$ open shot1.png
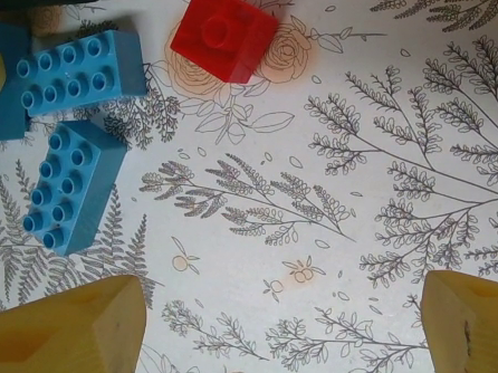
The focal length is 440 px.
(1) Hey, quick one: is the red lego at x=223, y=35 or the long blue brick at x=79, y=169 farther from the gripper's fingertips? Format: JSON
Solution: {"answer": "long blue brick"}
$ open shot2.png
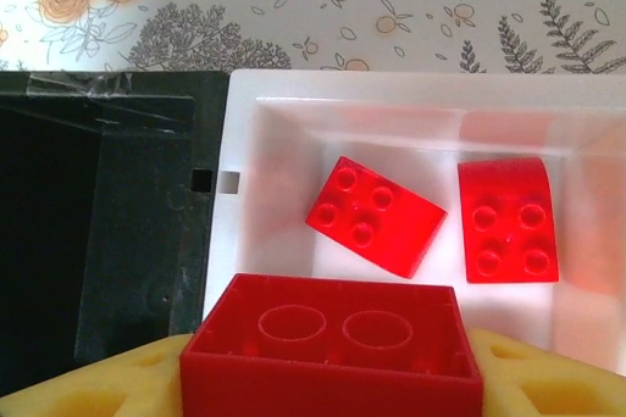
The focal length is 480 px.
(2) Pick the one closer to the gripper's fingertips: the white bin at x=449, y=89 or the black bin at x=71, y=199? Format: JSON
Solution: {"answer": "white bin"}
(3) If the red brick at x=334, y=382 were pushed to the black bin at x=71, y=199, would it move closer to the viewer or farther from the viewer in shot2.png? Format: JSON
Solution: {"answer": "farther"}
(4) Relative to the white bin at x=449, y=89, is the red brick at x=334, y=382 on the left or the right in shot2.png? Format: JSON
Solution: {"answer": "left"}
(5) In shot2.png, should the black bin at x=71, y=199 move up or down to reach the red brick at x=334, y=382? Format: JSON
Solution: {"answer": "down"}
